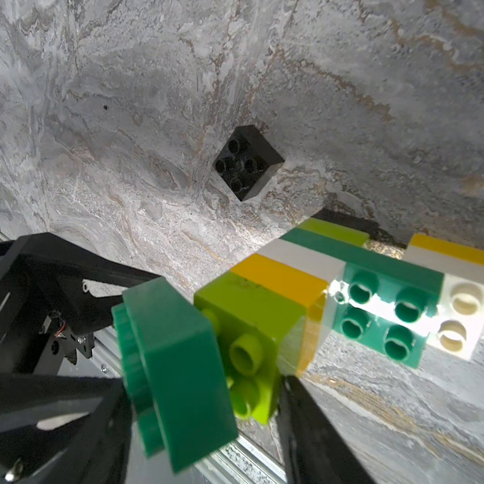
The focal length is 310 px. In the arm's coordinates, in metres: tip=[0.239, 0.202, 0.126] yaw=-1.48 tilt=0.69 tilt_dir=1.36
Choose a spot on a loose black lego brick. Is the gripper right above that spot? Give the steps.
Loose black lego brick: at (247, 168)
Where the gripper would land: (212, 394)
Gap right in the picture ≈ -0.052 m (as if seen from straight overhead; perspective puts the point's pixel right of the landing spot)
Gap up in the picture ≈ 0.051 m
Picture right, in the arm's axes = (cos(yaw), sin(yaw)) = (cos(-1.48), sin(-1.48)) = (0.091, -0.996)
Picture up, in the arm's axes = (-sin(yaw), cos(yaw)) = (0.996, 0.091)
Move = gap right * picture right + gap up * picture up = -0.052 * (0.091, -0.996) + 0.051 * (0.996, 0.091) = (0.046, 0.056) m
Target = tip + move = (0.239, 0.202) + (0.046, 0.056) = (0.285, 0.258) m
Distance to move = sqrt(0.046^2 + 0.056^2) = 0.072 m
Lined up (within 0.02 m)? 0.072 >= 0.02, so no
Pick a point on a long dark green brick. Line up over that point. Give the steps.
Long dark green brick: at (178, 374)
Where the gripper would land: (212, 394)
Gap right in the picture ≈ 0.000 m
Gap up in the picture ≈ 0.016 m
Picture right, in the arm's axes = (cos(yaw), sin(yaw)) = (cos(-1.48), sin(-1.48)) = (0.091, -0.996)
Picture up, in the arm's axes = (-sin(yaw), cos(yaw)) = (0.996, 0.091)
Move = gap right * picture right + gap up * picture up = 0.000 * (0.091, -0.996) + 0.016 * (0.996, 0.091) = (0.016, 0.001) m
Target = tip + move = (0.239, 0.202) + (0.016, 0.001) = (0.255, 0.203) m
Distance to move = sqrt(0.016^2 + 0.001^2) = 0.016 m
Lined up before moving (within 0.02 m)? 0.016 < 0.02, so yes
